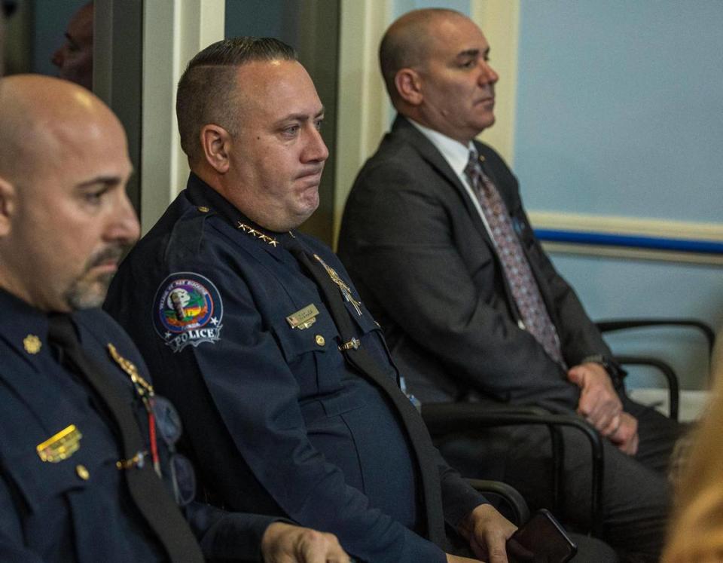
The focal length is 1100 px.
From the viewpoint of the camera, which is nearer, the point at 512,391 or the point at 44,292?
the point at 44,292

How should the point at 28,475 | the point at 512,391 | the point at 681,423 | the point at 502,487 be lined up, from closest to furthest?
the point at 28,475
the point at 502,487
the point at 512,391
the point at 681,423

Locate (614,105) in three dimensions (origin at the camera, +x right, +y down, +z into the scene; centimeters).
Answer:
(84, -59, 366)

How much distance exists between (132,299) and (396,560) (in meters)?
0.60

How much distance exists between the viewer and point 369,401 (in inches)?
75.4

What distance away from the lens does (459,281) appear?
2.62 metres

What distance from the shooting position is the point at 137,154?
2271mm

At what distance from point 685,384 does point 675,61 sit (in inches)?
42.0

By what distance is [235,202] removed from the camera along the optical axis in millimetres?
1968

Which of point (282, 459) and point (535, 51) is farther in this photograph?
point (535, 51)

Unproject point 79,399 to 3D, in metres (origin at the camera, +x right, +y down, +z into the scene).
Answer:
(-0.35, 0.15, 1.37)

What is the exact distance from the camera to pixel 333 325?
6.33 ft

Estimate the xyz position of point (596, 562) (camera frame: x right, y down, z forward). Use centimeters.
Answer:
(45, 54, 210)

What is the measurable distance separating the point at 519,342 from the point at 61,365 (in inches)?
60.1

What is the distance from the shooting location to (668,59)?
361cm

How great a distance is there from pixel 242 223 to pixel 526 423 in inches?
30.8

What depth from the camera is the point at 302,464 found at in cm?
172

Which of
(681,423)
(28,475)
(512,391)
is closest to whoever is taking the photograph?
(28,475)

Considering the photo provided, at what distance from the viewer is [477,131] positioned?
3016mm

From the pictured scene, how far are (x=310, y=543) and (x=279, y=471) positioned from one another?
189mm

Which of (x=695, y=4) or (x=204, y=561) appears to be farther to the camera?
(x=695, y=4)

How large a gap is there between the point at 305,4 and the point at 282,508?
5.74 ft

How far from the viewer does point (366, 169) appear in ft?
9.12
